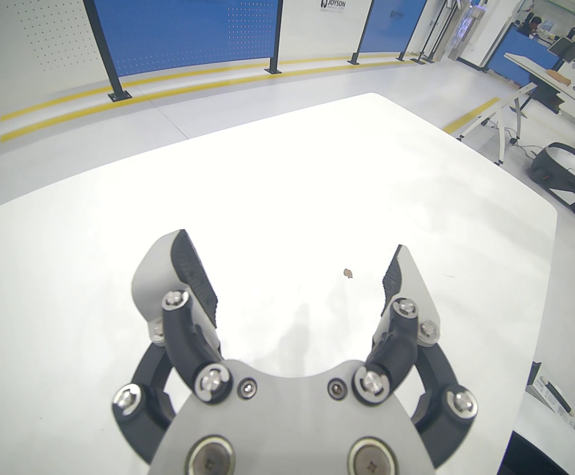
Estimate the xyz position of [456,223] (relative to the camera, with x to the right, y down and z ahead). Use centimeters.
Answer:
(28.5, -2.5, 36.4)

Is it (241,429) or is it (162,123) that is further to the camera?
(162,123)

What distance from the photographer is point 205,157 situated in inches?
13.84

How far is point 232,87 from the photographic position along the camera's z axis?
1.828 metres

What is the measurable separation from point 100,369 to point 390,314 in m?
0.241

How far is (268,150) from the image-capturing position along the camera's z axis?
39.1 centimetres

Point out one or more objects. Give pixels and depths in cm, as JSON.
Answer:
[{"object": "small brown scrap", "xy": [347, 272], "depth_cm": 27.3}]

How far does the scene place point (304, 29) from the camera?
1.987 m

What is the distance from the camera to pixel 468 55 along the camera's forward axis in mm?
4009

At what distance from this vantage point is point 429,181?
42.4cm

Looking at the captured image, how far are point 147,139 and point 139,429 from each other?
163.7 cm

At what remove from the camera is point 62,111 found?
1.281 meters

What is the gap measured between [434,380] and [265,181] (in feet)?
1.043

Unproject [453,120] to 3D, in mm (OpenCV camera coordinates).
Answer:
(1775, -1292, 2259)

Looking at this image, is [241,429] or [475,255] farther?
[475,255]

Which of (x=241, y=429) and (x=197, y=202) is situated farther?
(x=197, y=202)

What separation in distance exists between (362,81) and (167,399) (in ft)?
10.192

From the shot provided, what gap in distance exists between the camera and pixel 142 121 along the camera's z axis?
4.543ft
